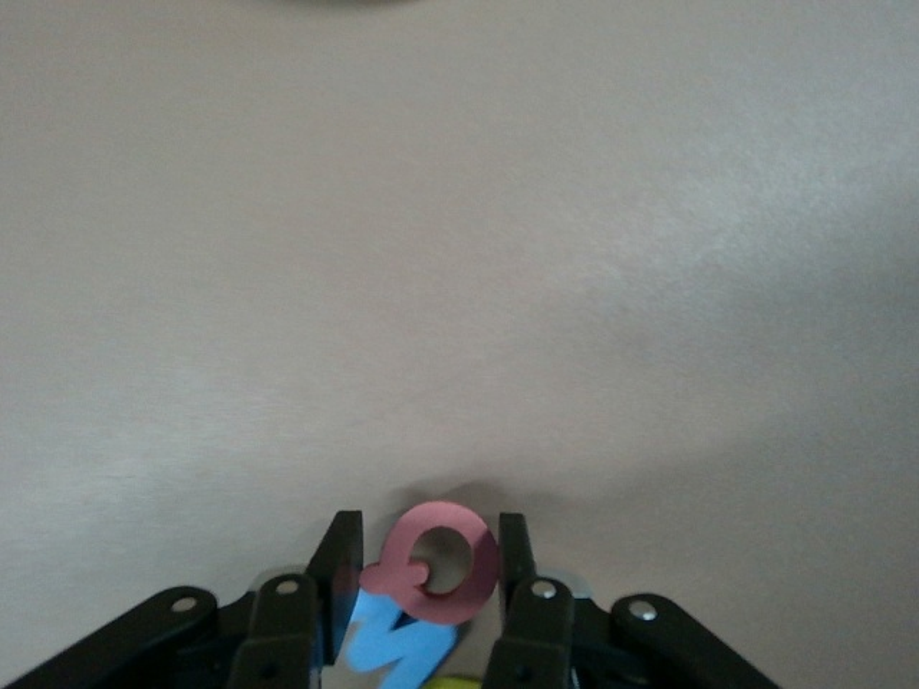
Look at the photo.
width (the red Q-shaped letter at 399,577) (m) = 0.03
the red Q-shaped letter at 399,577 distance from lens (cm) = 15
